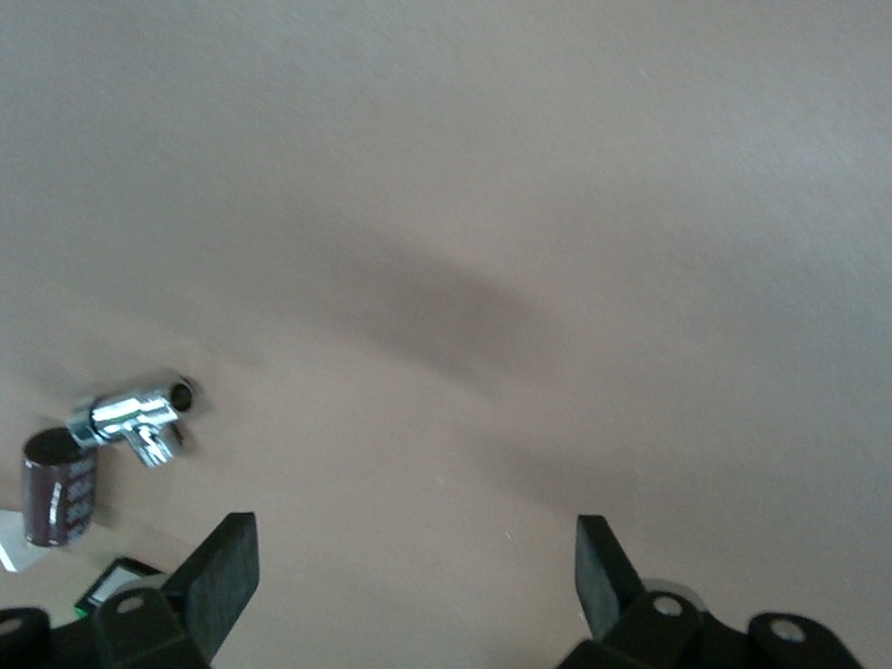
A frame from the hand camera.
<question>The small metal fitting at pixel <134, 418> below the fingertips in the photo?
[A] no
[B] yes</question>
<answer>A</answer>
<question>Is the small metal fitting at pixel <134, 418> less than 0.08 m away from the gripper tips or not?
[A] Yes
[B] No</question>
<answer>B</answer>
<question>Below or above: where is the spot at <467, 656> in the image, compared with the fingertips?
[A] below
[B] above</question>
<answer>A</answer>
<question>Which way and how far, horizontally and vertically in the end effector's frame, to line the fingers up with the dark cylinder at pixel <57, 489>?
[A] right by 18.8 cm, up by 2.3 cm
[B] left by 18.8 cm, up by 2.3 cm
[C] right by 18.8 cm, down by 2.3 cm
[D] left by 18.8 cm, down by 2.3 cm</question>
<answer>D</answer>
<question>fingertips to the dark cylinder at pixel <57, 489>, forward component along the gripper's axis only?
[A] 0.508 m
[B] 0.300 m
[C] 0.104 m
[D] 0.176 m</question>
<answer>C</answer>
